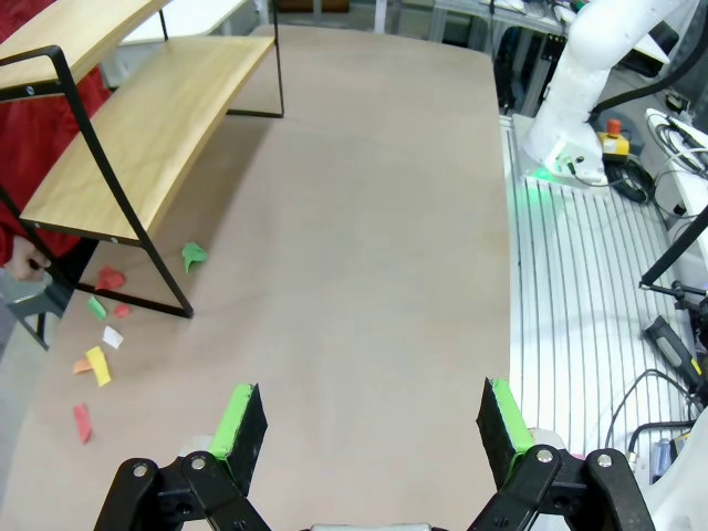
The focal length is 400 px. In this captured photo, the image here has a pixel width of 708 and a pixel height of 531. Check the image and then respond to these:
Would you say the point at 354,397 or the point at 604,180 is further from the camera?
the point at 604,180

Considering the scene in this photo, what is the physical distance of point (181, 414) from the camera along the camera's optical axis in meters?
0.406

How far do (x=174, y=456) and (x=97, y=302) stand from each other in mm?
240

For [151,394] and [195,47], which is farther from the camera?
[195,47]

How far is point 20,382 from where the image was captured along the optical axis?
115.9 cm

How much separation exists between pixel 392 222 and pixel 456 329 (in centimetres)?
17.7

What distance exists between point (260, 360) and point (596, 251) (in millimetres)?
698

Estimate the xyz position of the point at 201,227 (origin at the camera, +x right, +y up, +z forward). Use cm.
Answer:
(-22.5, 6.5, 54.3)

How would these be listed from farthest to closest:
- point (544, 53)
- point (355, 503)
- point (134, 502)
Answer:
1. point (544, 53)
2. point (355, 503)
3. point (134, 502)

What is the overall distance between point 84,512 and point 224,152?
1.884 feet

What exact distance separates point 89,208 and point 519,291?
2.198 feet

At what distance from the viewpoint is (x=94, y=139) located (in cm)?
23.4

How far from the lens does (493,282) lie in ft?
1.705

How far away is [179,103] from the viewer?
0.444m

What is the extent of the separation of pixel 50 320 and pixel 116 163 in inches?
50.10

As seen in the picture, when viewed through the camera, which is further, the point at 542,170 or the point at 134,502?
the point at 542,170

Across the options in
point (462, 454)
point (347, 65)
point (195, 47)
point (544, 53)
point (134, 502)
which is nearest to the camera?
point (134, 502)

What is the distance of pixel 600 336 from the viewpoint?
64.0 cm

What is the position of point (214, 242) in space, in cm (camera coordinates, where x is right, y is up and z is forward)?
(-20.0, 4.2, 53.0)

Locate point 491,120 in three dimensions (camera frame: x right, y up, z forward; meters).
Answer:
(0.257, 0.296, 0.712)

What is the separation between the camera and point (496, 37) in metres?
1.606

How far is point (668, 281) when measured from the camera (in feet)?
2.336

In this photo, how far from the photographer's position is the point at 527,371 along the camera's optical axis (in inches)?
23.83
